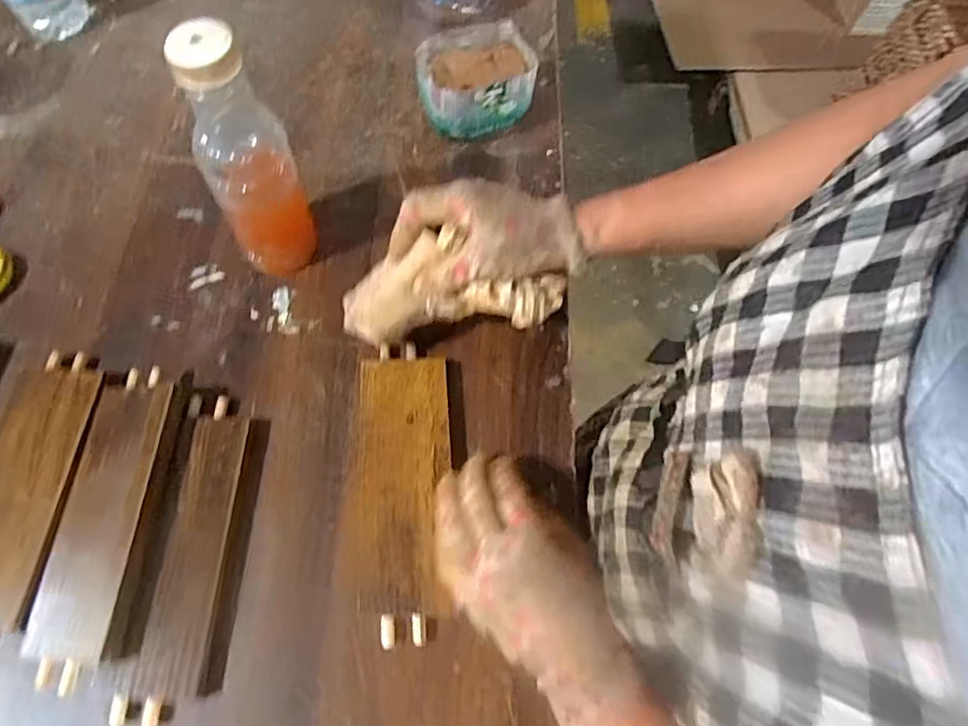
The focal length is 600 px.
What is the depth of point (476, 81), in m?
0.531
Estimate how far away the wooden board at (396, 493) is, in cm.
42.8
